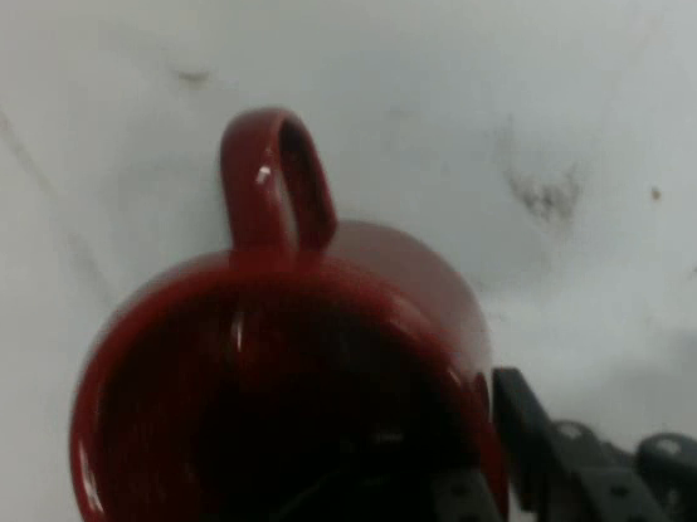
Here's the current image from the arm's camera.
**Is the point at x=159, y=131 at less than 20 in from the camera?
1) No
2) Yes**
2

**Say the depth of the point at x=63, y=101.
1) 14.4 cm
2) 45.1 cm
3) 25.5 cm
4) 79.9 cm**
3

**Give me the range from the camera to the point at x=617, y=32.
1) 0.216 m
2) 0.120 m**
1

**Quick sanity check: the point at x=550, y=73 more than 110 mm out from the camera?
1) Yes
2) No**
1

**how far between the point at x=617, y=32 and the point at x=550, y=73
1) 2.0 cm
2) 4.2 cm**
1

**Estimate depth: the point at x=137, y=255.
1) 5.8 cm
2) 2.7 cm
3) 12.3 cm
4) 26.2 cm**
4

